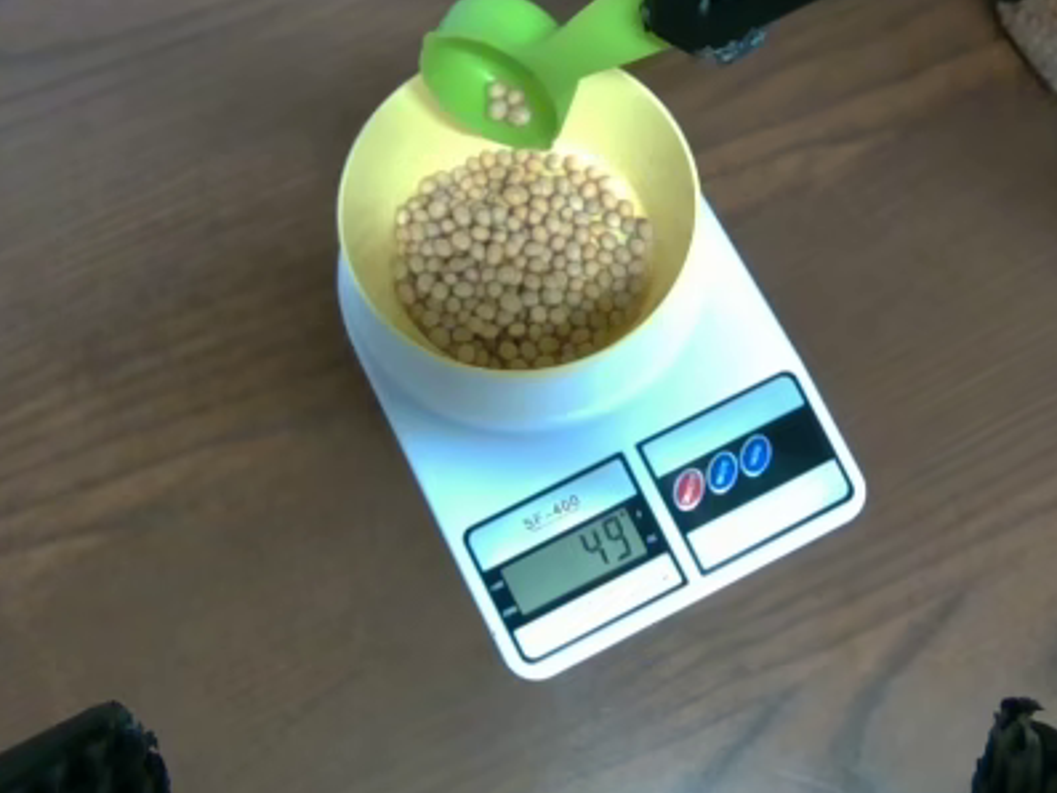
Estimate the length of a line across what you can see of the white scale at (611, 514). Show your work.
Physical size: about 15.1 cm
Opposite edges: (434, 515), (786, 339)
Size in pixels = sqrt((786 - 434)^2 + (515 - 339)^2) = 394 px
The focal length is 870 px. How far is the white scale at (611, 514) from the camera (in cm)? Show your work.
Depth = focal length * physical size / size in pixels = 870 * 15.1 / 394 = 33.3 cm
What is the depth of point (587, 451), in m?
0.326
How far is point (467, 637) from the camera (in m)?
0.333
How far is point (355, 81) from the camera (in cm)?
38.9
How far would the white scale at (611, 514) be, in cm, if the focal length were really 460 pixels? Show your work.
Depth = focal length * physical size / size in pixels = 460 * 15.1 / 394 = 17.6 cm
